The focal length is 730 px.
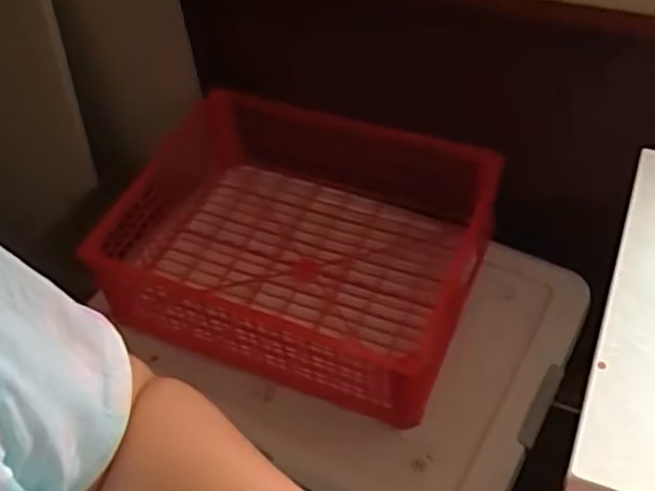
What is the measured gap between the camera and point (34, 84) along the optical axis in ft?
3.705

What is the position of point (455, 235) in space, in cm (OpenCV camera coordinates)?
(18.3, -1.4, 103.4)

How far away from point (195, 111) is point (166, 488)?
867 millimetres

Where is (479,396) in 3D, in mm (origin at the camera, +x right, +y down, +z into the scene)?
(185, 184, 882)

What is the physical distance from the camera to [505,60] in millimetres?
831

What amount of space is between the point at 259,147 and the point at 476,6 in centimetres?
43.9

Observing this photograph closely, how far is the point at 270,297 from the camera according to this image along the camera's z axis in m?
1.019

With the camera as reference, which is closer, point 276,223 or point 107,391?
point 107,391

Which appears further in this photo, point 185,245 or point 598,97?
point 185,245

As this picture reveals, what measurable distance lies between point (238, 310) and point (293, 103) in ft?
1.062

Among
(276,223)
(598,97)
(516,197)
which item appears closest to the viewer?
(598,97)

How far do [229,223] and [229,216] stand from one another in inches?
0.48

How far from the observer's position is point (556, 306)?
969mm

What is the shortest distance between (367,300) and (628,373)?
57.2 centimetres

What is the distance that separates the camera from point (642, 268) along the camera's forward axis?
1.609ft

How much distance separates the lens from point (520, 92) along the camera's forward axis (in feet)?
2.826

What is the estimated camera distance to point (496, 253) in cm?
103.6

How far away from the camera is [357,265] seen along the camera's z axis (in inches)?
40.59

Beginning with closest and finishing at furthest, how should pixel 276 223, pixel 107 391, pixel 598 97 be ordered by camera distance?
pixel 107 391 < pixel 598 97 < pixel 276 223

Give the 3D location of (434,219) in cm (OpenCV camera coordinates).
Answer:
(15.6, -3.8, 106.2)

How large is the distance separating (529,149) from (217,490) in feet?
2.371

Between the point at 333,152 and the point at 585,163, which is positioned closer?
the point at 585,163

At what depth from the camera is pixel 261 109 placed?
41.63 inches
